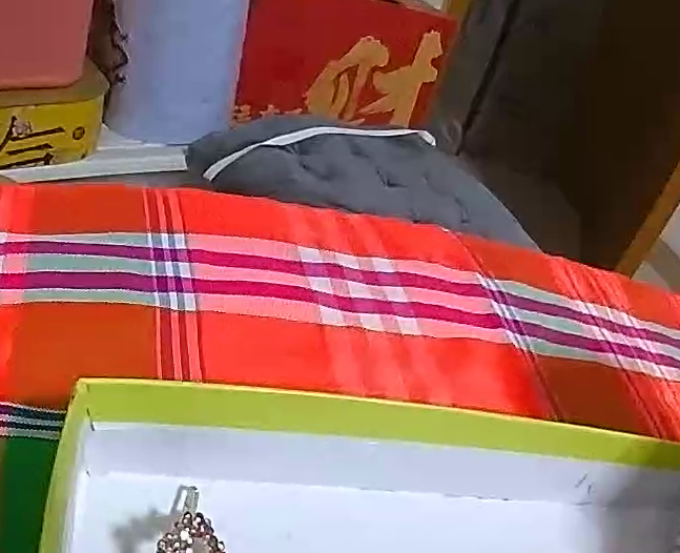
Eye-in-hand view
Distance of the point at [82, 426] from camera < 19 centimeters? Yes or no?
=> yes
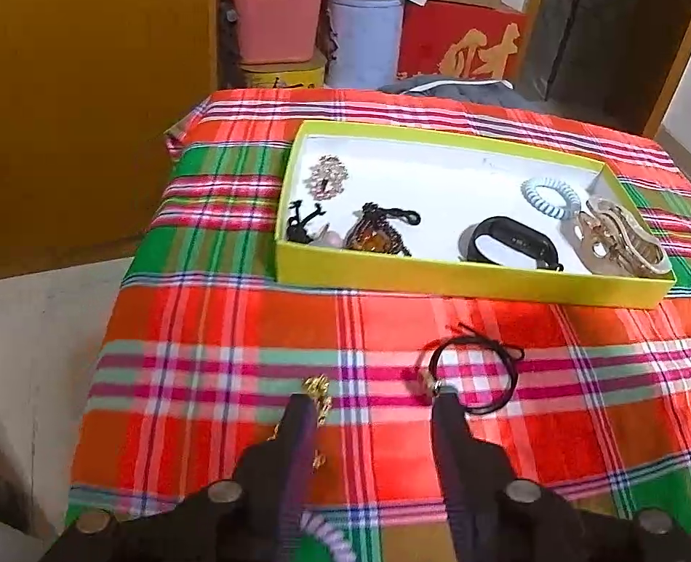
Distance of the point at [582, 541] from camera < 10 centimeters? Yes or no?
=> yes
